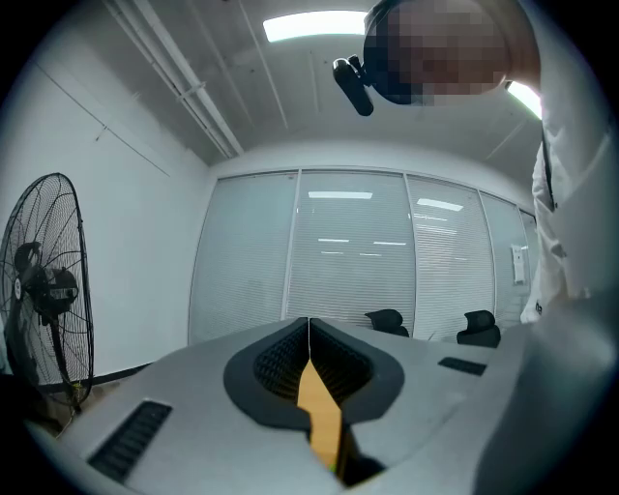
- depth check: point (375, 146) beyond point (263, 287)? (yes/no)
- yes
- In this picture, how far from the camera is point (340, 230) (feet)? A rough figure will do.
- 4 ft
- Report the depth value at point (180, 177). (in feet) A rough figure will do.
- 4 ft
- What distance is there between point (340, 230) and point (221, 293) (feet)? A rough figure will do.
- 4 ft
